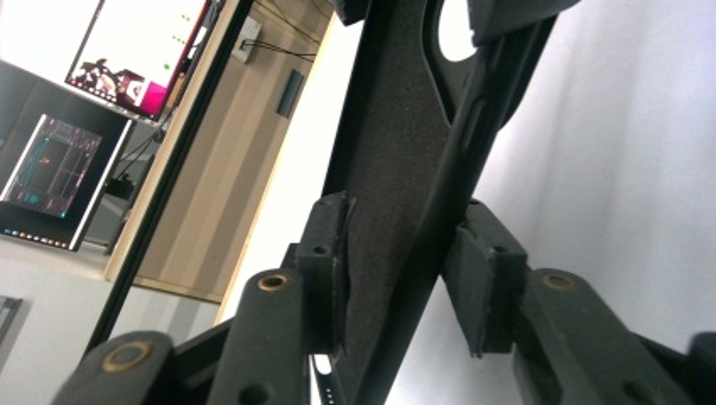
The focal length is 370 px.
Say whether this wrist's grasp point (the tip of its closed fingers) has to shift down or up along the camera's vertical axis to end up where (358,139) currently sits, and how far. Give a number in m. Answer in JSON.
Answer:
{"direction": "up", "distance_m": 0.032}

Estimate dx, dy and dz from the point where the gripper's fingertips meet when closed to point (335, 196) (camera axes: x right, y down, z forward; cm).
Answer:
(-1.7, -0.9, 0.2)

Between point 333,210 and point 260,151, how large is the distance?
4.886ft

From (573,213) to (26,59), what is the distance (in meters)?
1.95

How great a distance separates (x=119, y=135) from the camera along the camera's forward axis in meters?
1.58

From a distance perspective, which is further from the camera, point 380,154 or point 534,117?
point 534,117

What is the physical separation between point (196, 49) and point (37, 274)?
108.5 cm

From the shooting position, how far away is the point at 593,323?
0.185 ft

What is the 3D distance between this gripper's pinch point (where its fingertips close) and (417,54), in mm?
54

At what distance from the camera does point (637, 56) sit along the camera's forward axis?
145mm

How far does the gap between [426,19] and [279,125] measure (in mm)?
1509

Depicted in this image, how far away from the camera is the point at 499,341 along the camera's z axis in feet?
0.24

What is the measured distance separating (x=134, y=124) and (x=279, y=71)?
27.22 inches

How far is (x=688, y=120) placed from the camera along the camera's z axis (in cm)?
12.3

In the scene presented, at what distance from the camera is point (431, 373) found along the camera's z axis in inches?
6.63

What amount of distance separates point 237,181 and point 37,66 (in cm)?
89.3

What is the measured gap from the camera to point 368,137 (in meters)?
0.14

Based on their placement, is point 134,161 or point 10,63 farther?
point 134,161

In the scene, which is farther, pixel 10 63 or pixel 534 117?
pixel 10 63

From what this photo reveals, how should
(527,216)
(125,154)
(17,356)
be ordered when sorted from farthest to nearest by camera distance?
(125,154) → (17,356) → (527,216)

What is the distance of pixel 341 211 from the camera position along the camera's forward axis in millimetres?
98

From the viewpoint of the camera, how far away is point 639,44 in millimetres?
147

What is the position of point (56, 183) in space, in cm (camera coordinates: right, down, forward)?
(-123.0, -8.0, 147.7)

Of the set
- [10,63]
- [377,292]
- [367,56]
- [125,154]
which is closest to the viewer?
[377,292]

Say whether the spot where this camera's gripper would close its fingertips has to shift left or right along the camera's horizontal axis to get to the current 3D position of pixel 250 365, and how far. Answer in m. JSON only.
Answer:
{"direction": "left", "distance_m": 0.026}

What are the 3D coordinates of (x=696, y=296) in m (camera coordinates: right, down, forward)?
(0.098, 0.027, 0.105)

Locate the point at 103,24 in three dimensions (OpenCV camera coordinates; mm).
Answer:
(-1053, -736, 1498)
